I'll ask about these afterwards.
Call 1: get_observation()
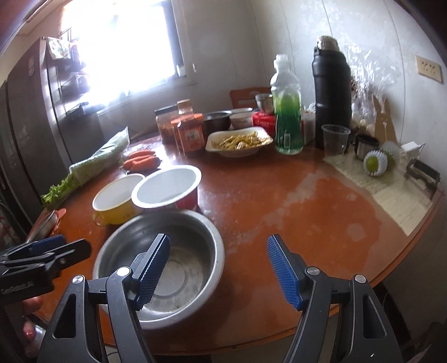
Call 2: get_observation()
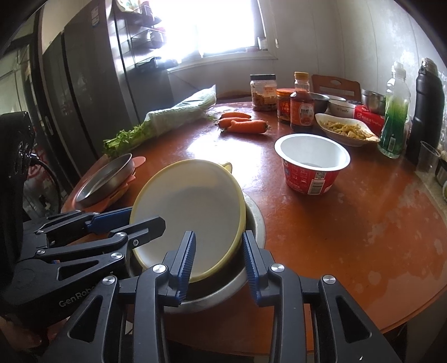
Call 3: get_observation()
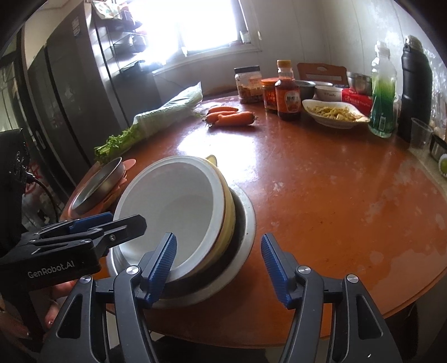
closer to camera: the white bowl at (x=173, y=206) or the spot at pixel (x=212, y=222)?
The spot at pixel (x=212, y=222).
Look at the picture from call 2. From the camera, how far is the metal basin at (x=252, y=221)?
0.139 m.
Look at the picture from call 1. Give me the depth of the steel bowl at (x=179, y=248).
0.199 m.
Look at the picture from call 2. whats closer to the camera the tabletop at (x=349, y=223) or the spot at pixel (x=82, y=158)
The tabletop at (x=349, y=223).
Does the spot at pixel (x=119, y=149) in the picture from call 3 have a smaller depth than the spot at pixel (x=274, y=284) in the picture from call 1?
No.
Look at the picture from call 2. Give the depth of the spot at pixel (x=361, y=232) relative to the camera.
0.150 m.
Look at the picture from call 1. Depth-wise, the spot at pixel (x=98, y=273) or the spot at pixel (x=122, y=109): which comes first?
The spot at pixel (x=98, y=273).
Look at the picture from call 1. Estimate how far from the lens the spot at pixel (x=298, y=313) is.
0.116 m.
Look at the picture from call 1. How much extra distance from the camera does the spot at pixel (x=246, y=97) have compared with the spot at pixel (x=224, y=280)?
1.011 m.
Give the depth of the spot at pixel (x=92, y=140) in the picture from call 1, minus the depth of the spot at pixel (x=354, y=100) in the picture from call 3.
0.725 m.
